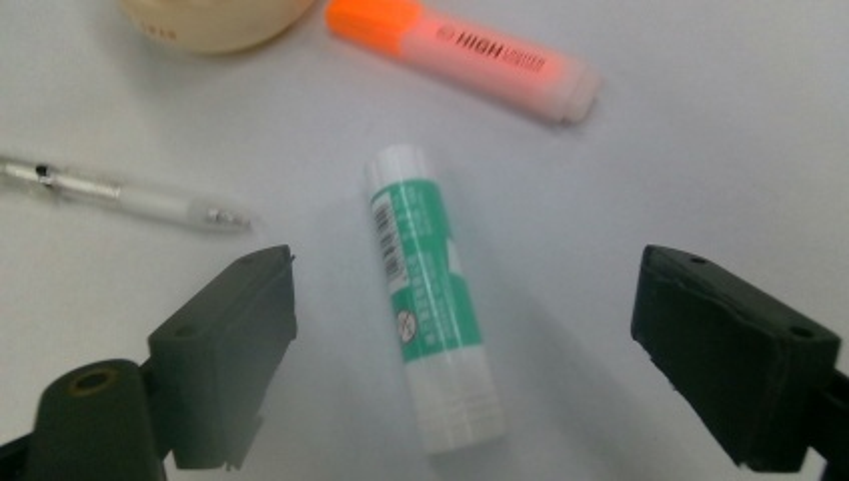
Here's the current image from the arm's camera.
Q: Determine whether the orange highlighter or the green-and-white glue stick is closer to the camera. Answer in a sentence.
A: The green-and-white glue stick is the nearer one.
Q: Does the width of the green-and-white glue stick exceed 1 cm?
A: yes
Q: Camera-to-pen range? No need to be exact. Answer in a sentence.
A: That's 18 cm.
Q: How long is the green-and-white glue stick? No need to be exact. Tell me briefly.
A: 10 cm end to end.
